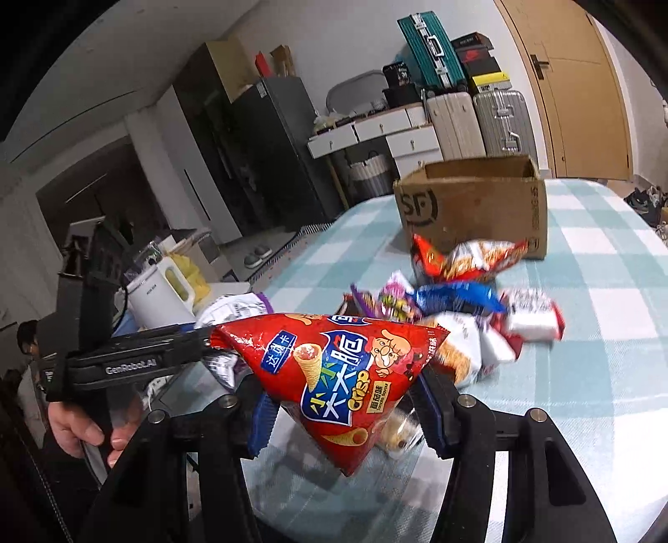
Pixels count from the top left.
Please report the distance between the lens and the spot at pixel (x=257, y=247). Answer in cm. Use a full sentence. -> The spot at pixel (x=257, y=247) has a depth from the camera of 205.7 cm.
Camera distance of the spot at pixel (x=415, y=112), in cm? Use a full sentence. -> Seen from the camera, the spot at pixel (x=415, y=112) lies at a depth of 133.5 cm.
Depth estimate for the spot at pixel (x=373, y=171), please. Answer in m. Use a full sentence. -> The spot at pixel (x=373, y=171) has a depth from the camera of 1.725 m.
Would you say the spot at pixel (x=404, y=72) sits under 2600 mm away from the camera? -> Yes
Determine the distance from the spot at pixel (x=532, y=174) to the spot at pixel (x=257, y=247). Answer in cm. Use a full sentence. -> Measured point to point, the spot at pixel (x=532, y=174) and the spot at pixel (x=257, y=247) are 206.8 cm apart.
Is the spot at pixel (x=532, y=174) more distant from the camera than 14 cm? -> Yes
